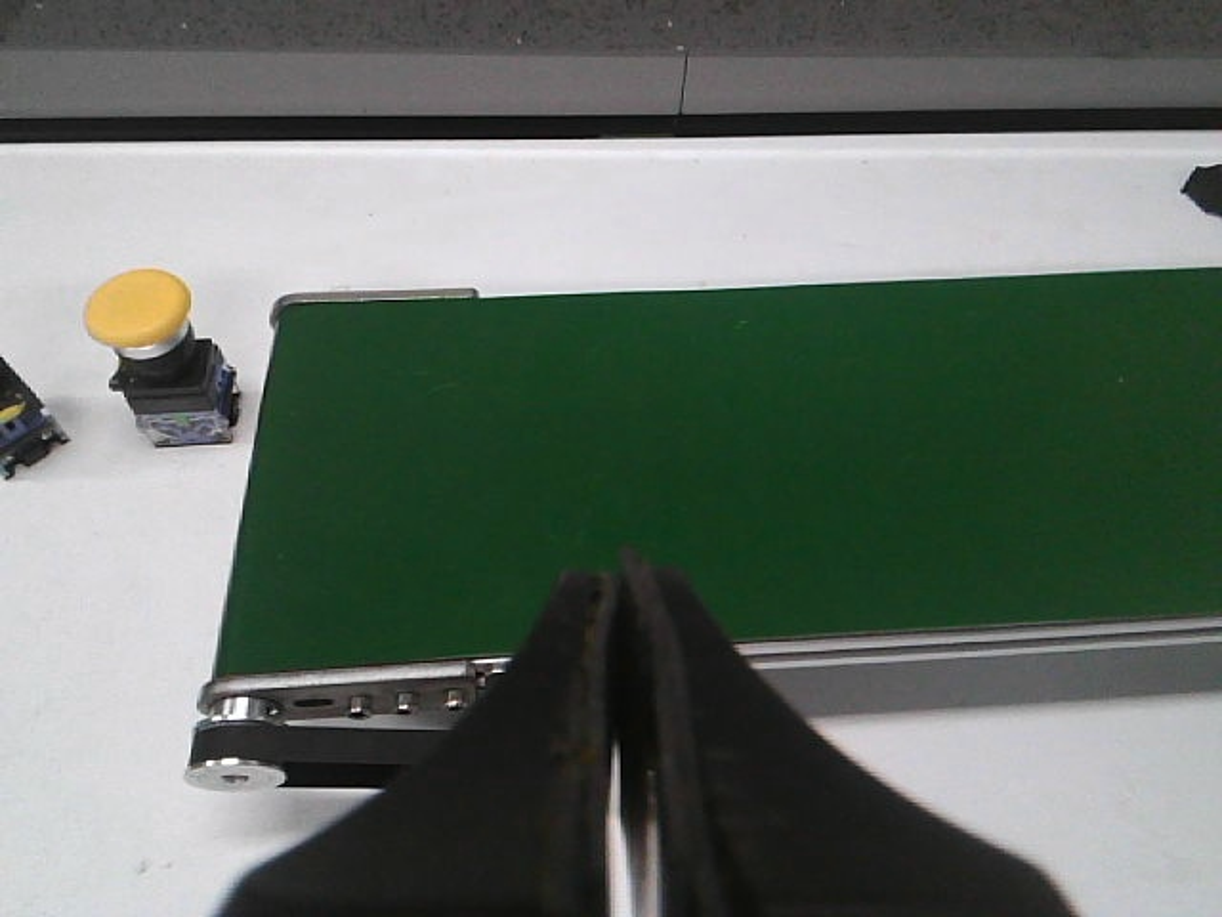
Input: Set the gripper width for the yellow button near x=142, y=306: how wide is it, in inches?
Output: 1.5 inches
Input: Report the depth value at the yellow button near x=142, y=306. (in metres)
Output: 0.358 metres
